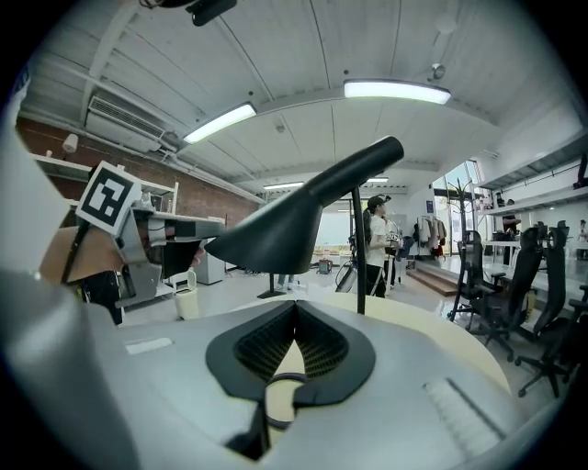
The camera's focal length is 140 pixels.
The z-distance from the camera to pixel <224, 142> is 2.02 metres.
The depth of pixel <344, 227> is 4.58 metres.
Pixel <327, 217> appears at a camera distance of 4.73 metres.
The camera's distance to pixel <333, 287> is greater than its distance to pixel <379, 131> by 0.96 metres.
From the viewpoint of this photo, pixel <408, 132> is 1.52 metres away.
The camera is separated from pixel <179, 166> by 1.96 metres.
